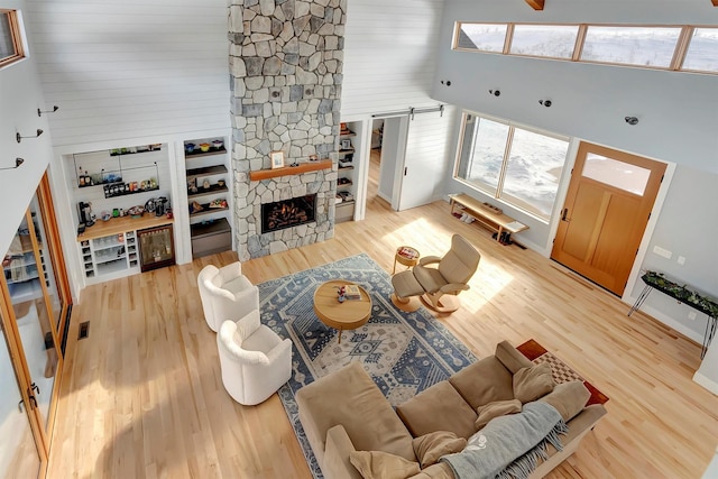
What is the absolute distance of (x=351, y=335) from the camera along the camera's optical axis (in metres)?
6.11

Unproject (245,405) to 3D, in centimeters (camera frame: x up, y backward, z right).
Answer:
(-181, -500, -124)

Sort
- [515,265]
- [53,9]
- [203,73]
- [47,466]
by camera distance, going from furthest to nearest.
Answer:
[515,265] > [203,73] > [53,9] > [47,466]

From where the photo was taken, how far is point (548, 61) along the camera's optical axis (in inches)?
263

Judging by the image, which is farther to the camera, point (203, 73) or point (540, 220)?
point (540, 220)

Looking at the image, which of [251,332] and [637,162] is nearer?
[251,332]

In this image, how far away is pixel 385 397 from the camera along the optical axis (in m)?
4.84

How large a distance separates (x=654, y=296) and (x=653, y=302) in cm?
10

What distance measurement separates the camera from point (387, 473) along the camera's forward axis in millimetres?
3355

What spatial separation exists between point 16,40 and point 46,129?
1.10 metres

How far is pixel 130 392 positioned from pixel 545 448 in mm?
4299

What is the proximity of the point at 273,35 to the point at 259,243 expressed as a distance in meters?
3.25

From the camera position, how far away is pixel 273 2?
247 inches

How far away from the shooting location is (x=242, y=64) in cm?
637

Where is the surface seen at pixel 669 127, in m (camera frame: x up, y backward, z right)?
(1.35, -5.51, 3.73)

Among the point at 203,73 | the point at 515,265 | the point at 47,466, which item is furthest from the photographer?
the point at 515,265

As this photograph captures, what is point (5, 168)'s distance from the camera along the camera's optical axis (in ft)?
11.5

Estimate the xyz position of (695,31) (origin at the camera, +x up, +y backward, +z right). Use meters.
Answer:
(2.39, -5.27, 3.87)

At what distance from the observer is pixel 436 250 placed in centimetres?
838

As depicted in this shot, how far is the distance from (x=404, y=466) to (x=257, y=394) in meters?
2.03

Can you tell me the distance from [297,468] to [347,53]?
618 centimetres

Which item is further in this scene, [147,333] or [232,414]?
[147,333]

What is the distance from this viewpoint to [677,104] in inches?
212
